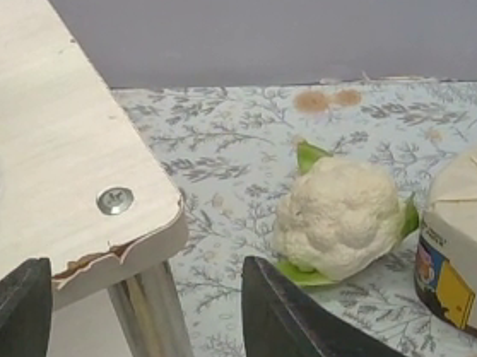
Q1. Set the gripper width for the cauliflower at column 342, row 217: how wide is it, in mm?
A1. 100

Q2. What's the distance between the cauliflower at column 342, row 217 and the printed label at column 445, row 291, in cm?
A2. 9.6

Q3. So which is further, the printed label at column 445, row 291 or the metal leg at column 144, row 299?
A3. printed label

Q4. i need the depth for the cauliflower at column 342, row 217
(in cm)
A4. 54.0

